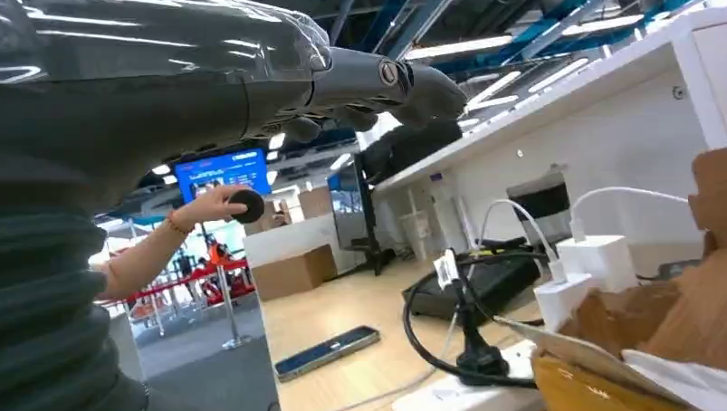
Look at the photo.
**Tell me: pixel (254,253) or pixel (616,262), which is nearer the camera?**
pixel (616,262)

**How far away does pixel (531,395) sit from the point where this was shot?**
about 0.26m

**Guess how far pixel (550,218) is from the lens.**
about 0.59m

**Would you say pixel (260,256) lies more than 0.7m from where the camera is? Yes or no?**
yes

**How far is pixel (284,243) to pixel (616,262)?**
about 1.29m

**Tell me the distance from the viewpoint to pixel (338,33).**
about 3.74m

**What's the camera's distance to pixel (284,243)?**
about 1.48m

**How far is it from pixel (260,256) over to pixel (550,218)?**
about 1.11m

